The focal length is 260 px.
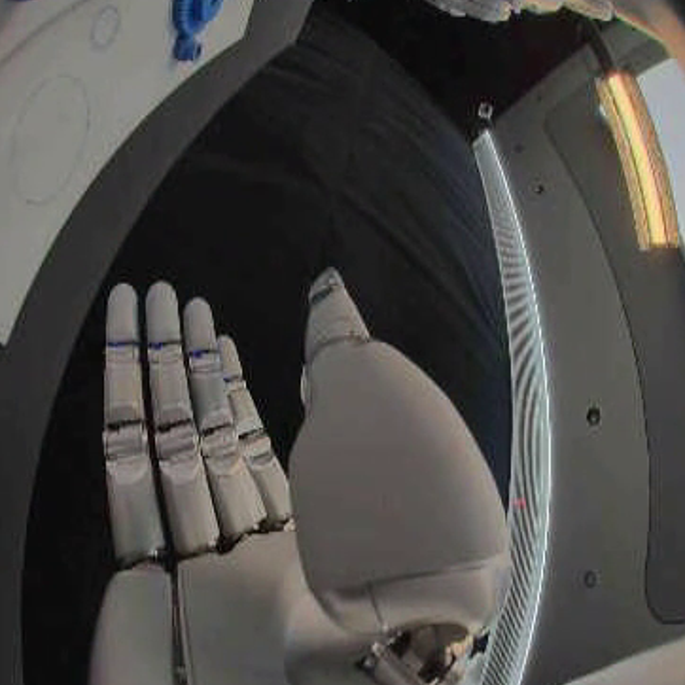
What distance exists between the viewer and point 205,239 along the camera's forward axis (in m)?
0.54

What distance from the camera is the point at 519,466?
105.9cm

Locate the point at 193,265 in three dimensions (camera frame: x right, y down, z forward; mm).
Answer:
(-328, -147, 510)

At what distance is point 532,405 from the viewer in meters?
1.17

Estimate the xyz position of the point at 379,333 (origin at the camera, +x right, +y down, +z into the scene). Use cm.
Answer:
(11.1, -2.1, 77.9)

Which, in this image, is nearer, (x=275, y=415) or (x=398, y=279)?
(x=275, y=415)

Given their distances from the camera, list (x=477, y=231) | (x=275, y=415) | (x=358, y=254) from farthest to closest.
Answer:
(x=477, y=231) > (x=358, y=254) > (x=275, y=415)

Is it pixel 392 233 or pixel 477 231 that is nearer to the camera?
pixel 392 233

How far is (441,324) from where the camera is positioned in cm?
97.8

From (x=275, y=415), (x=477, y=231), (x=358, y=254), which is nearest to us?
(x=275, y=415)

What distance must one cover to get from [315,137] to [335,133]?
122 mm

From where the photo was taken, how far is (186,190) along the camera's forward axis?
535 mm

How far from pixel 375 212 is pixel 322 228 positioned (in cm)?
26.2

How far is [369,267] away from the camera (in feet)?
2.70

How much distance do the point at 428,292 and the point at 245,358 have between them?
726mm

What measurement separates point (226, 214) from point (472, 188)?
1726mm

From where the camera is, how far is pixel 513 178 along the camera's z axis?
1.75m

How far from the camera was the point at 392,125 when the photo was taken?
1.21 m

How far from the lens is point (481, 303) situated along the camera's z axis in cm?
121.9

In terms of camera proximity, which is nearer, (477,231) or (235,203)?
(235,203)

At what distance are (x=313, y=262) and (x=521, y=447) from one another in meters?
1.21

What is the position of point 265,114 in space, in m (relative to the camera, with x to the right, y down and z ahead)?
(-0.240, -0.645, 0.751)

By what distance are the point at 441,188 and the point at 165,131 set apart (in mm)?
1424
